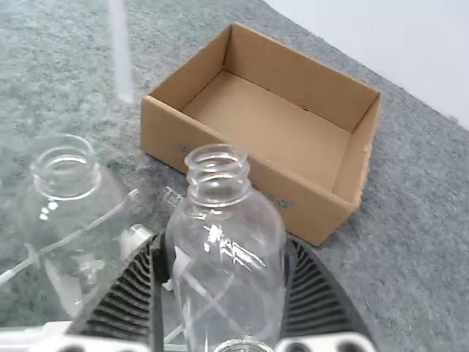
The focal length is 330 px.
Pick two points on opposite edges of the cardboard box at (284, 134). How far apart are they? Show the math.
Physical span ~ 15.7 cm
Endpoints: (172, 74), (366, 178)
Apparent span = sqrt((366 - 172)**2 + (178 - 74)**2) = 220 px
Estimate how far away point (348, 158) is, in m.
0.282
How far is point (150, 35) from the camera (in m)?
0.342
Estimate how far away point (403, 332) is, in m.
0.220
